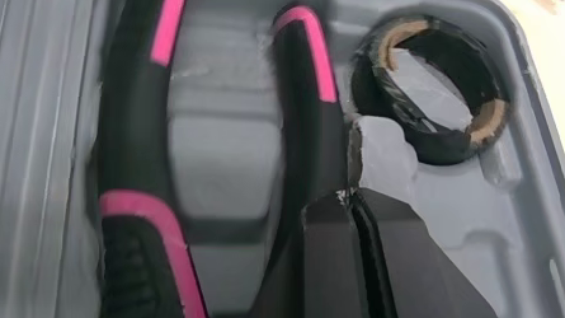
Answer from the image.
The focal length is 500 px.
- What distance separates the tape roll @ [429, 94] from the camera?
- 0.138 m
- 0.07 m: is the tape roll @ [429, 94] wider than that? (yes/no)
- no
